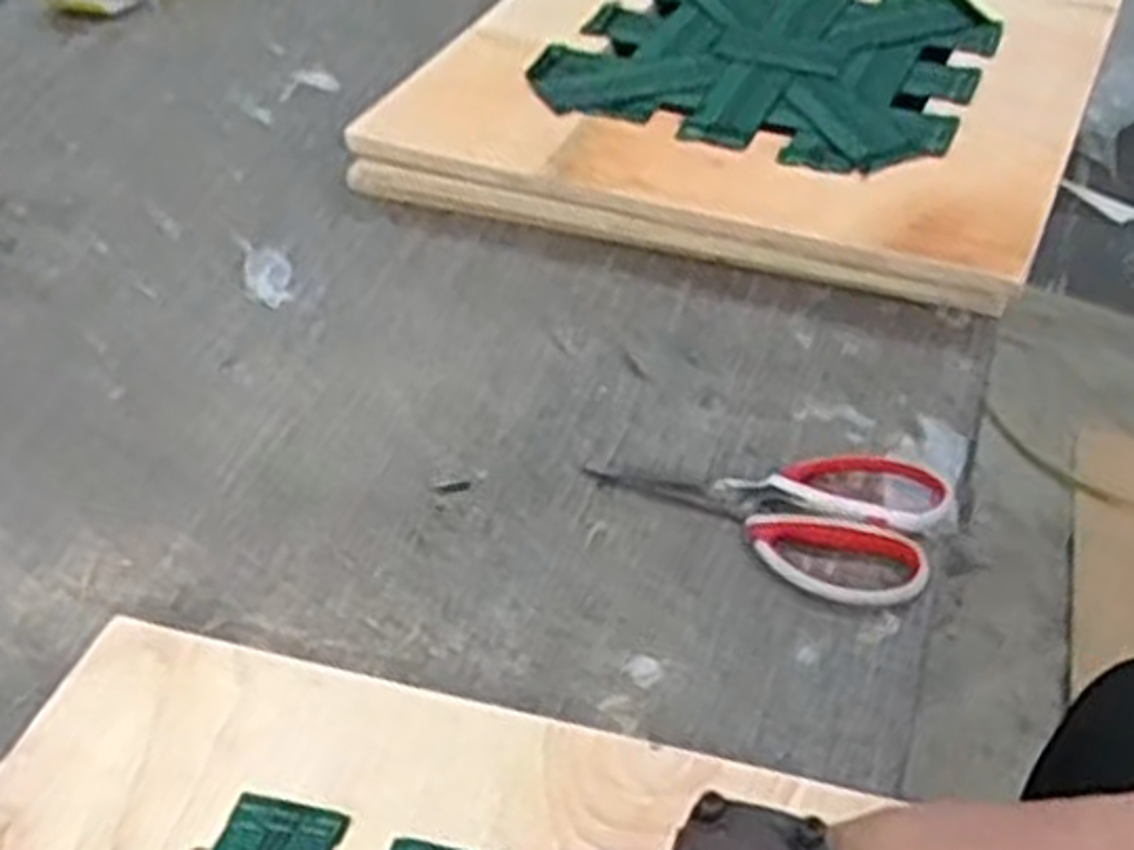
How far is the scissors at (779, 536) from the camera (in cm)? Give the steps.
Edges: (592, 480), (943, 480)
Physical size parallel to the image plane: about 18.3 cm
Size in pixels = 943 - 592 = 351 px
Focal length: about 1440 px
Distance = focal length * physical size / size in pixels = 1440 * 18.3 / 351 = 75.1 cm
